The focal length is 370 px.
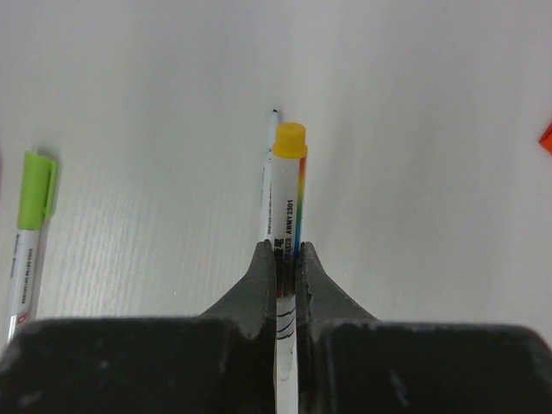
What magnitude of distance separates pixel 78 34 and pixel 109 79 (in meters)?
0.030

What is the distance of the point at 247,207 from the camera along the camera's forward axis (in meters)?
0.223

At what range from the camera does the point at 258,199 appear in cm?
22.4

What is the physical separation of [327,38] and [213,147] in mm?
95

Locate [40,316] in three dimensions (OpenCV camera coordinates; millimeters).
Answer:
(-133, 62, 215)

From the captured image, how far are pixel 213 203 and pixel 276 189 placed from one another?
0.382ft

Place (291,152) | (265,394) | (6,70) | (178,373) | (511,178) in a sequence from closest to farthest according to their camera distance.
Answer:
(178,373) < (265,394) < (291,152) < (6,70) < (511,178)

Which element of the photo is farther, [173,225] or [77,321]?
[173,225]

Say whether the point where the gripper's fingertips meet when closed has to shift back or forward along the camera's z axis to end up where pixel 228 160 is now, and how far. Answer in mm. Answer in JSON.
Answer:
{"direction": "forward", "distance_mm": 72}

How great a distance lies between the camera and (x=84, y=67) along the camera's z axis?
21.2 cm

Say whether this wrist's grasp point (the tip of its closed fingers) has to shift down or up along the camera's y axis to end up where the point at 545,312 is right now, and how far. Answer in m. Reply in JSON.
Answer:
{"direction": "down", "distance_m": 0.055}

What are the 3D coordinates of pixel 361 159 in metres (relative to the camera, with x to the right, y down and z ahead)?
(0.053, -0.029, 0.228)

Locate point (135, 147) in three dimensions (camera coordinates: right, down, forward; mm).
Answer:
(-80, -34, 216)

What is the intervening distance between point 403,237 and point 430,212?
0.024m

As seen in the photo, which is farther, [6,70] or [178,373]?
[6,70]

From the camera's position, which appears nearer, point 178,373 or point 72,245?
point 178,373

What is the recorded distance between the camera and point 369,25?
0.225m

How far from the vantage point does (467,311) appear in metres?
0.239

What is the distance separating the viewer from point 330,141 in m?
0.226

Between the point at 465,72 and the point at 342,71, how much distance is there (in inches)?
3.18

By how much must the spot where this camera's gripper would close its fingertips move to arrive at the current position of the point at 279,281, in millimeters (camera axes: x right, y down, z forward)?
(-4, 3, -49)

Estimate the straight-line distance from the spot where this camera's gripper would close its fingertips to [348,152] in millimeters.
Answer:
101

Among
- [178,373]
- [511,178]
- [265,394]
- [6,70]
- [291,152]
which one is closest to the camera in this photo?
[178,373]

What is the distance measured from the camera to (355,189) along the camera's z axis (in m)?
0.229

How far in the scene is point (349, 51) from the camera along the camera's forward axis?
22.5 centimetres

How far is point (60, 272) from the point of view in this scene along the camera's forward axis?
215 millimetres

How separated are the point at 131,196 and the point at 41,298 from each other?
0.076 meters
